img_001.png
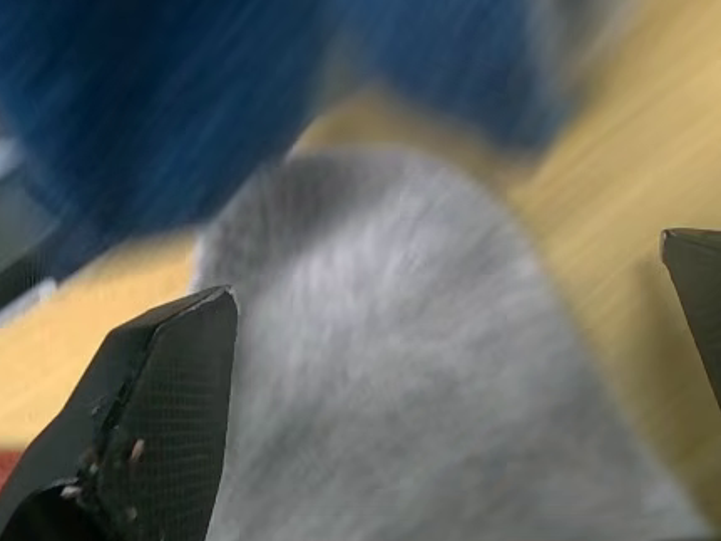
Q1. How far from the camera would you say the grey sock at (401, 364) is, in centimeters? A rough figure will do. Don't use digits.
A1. Eleven centimetres.

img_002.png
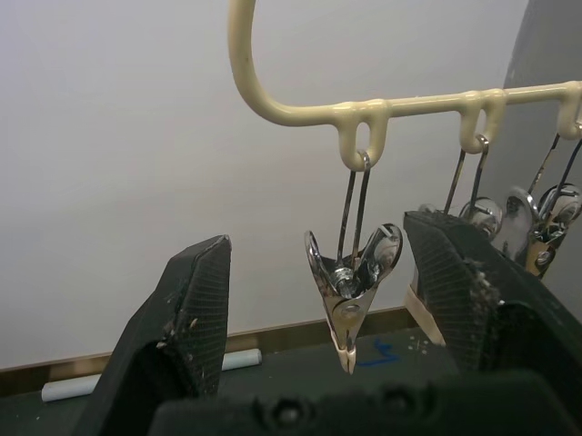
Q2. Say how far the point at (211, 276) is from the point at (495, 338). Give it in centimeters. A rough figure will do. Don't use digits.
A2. Six centimetres.

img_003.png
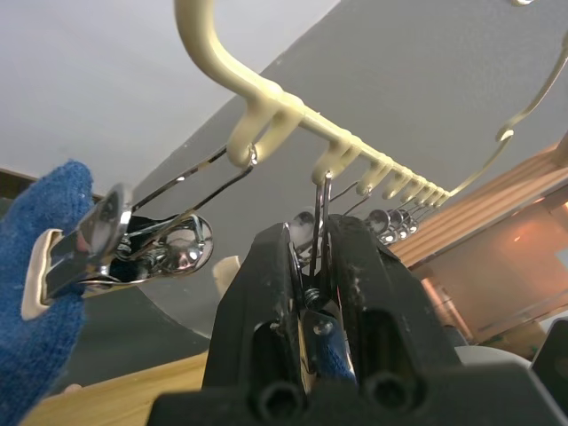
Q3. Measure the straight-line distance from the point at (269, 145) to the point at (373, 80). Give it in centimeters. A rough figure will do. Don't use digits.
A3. Sixty-nine centimetres.

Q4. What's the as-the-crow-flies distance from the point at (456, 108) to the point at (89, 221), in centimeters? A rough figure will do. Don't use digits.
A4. Sixty-six centimetres.

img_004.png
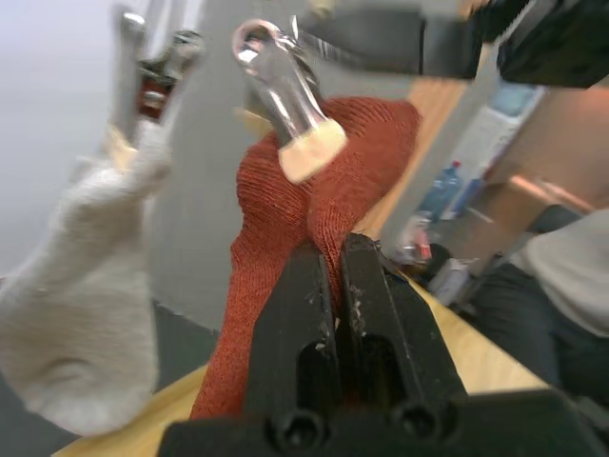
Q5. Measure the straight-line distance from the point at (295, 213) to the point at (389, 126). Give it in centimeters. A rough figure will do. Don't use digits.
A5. Four centimetres.

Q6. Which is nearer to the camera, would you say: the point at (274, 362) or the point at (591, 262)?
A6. The point at (274, 362).

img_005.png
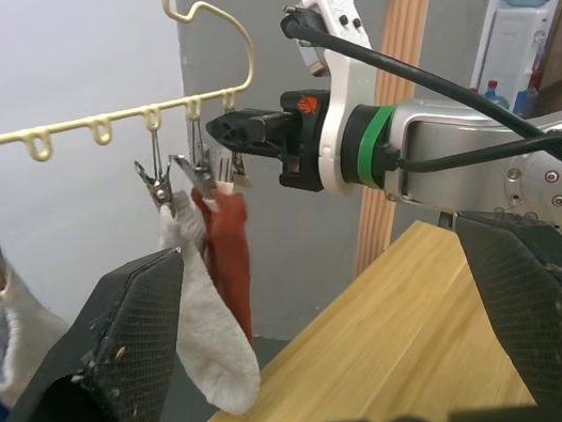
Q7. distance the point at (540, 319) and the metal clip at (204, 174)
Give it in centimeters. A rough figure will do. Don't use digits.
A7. Twenty-four centimetres.

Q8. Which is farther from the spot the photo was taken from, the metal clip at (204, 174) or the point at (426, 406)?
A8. The point at (426, 406).

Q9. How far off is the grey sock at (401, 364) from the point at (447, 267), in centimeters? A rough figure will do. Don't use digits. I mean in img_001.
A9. Two centimetres.

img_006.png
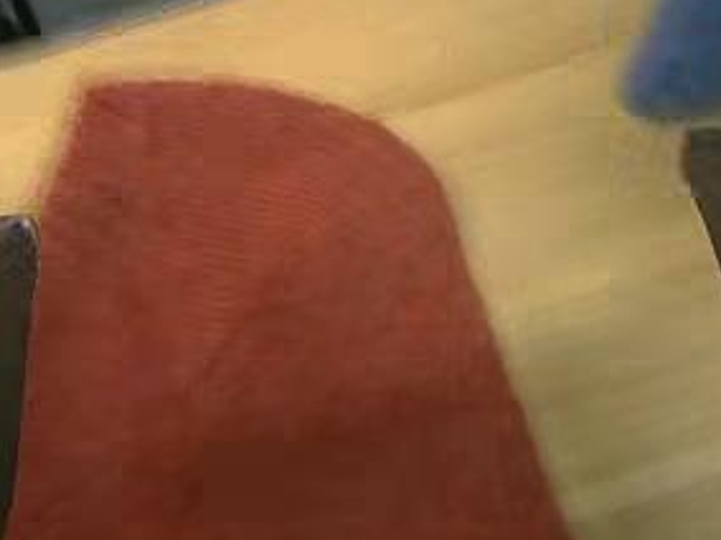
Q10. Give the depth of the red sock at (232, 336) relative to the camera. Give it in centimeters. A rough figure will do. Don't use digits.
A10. Fifteen centimetres.

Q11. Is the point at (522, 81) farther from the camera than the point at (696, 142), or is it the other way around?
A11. The point at (522, 81).

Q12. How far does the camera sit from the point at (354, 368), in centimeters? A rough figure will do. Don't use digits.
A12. Sixteen centimetres.

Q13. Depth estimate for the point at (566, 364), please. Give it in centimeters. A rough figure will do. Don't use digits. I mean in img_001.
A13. Eleven centimetres.

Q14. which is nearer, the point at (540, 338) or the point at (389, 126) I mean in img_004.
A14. The point at (389, 126).

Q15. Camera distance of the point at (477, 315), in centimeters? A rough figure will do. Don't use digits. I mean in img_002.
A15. Seven centimetres.

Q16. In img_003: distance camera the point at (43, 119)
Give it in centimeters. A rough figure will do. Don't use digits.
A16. Seventy-seven centimetres.

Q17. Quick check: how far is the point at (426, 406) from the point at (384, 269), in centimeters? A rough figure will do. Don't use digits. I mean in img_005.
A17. Twenty-one centimetres.

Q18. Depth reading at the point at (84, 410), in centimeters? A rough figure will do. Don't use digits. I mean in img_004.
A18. Twenty-three centimetres.

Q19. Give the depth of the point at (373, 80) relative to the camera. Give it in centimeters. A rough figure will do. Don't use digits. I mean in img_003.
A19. Seventy-two centimetres.

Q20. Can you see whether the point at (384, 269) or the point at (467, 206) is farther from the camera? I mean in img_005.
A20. The point at (384, 269).

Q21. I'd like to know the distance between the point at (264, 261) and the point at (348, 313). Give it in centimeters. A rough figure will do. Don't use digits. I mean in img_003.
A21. Two centimetres.

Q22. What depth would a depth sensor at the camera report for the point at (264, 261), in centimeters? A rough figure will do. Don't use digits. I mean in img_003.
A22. Eight centimetres.

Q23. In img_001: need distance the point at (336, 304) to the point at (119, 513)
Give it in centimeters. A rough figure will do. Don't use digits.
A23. Six centimetres.

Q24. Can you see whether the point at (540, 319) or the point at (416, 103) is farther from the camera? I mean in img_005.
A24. The point at (416, 103).

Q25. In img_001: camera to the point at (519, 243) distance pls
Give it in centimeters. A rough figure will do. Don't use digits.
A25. Thirteen centimetres.

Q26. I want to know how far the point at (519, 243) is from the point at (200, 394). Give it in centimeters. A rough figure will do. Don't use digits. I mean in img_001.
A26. Seven centimetres.

